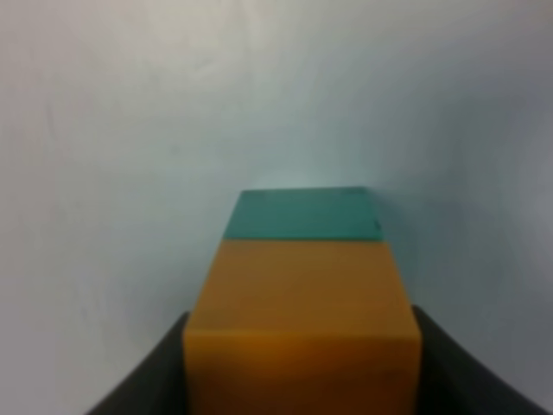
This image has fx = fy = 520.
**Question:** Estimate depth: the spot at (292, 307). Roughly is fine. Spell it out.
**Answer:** eleven centimetres

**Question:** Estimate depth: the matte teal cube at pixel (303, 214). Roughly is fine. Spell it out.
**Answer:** fifteen centimetres

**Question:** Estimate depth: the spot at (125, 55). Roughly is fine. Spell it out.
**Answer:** fifteen centimetres

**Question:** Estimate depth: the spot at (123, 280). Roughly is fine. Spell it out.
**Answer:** seventeen centimetres

